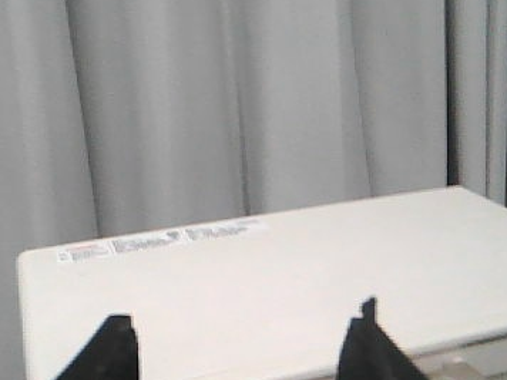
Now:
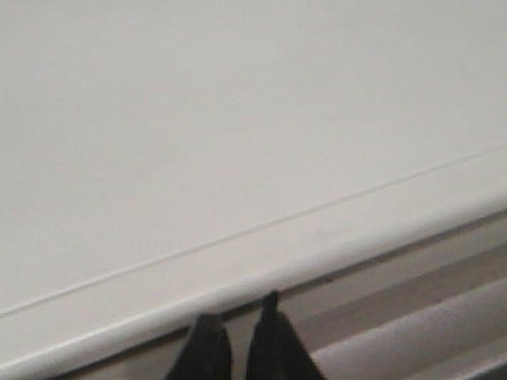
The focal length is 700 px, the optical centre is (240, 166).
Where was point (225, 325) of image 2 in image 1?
on the gripper
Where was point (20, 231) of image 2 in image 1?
[204, 350]
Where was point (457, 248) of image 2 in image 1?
hidden
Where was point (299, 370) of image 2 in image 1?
on the gripper
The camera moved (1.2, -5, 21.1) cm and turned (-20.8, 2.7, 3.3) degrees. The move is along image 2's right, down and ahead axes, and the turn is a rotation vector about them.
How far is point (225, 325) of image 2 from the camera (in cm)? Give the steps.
Same point in image 1: it moves with the camera, so can't triangulate
Depth ≈ 10.5 cm
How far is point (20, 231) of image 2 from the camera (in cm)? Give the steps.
Same point in image 1: (204, 350)
Lens distortion: small
With the camera's turn undone = (204, 350) rotated by (20.8, -2.7, -3.3) degrees = (175, 94)
Disparity in x = 175 − 20 = 155 px
Pixels from centre = 175 − 240 = -65 px
Depth = (focal length × move right − pixels from centre × move ahead) / disparity = (700 × 1.2 − (-65) × 21.1) / 155 = (840 − (-1371.5)) / 155 = 2211.5 / 155 = 14.3 cm
